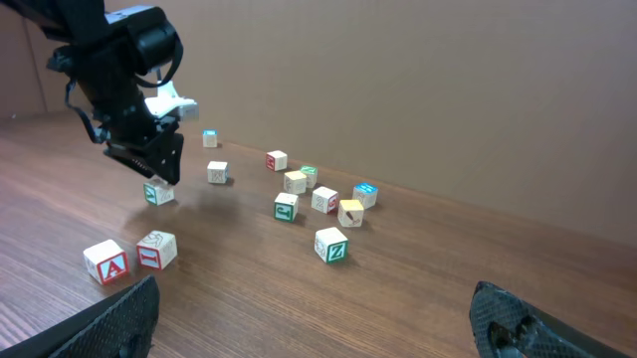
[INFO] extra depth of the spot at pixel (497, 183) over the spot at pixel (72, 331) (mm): 496
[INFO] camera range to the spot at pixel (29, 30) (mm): 814
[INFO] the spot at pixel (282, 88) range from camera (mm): 670
